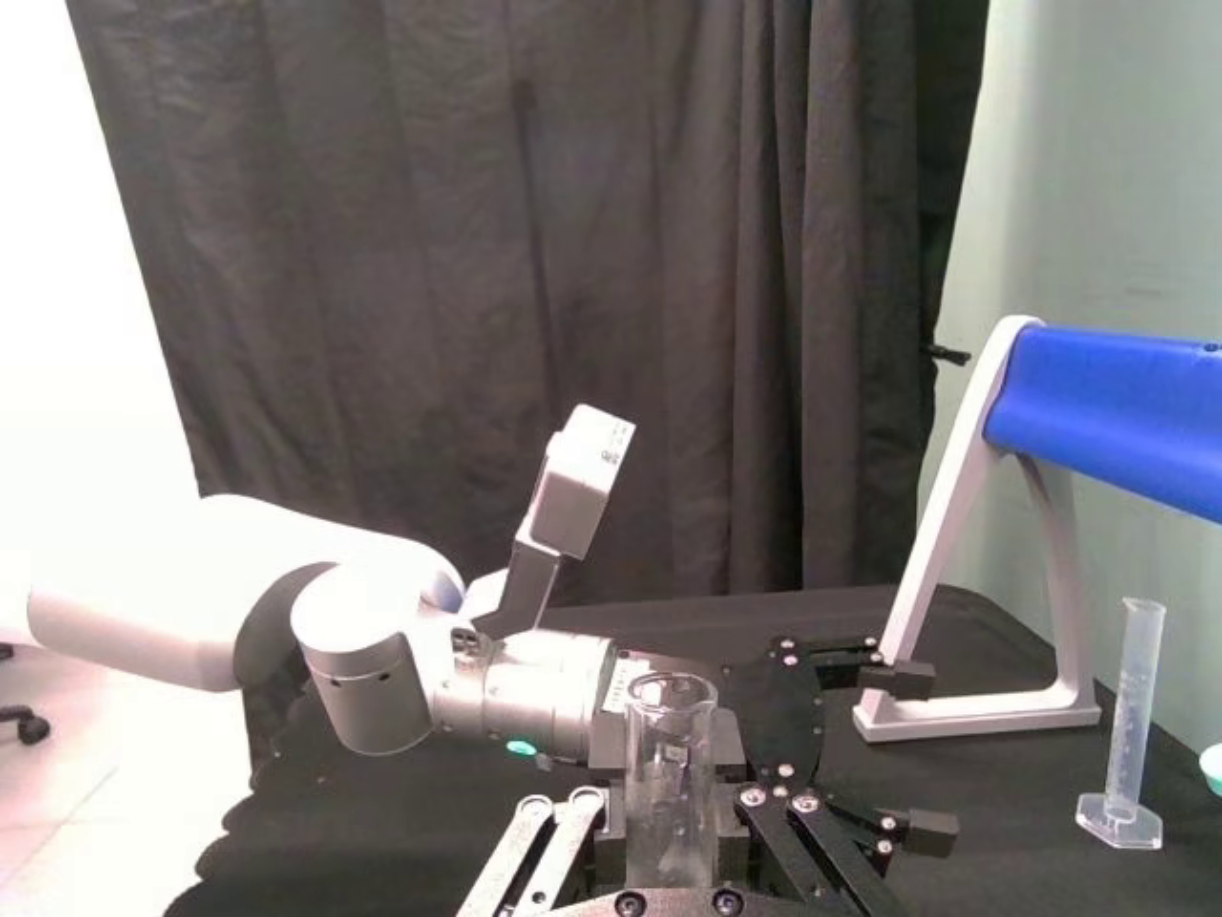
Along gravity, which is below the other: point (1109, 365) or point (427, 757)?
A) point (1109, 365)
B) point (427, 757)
B
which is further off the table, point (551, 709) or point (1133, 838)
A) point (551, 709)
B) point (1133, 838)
A
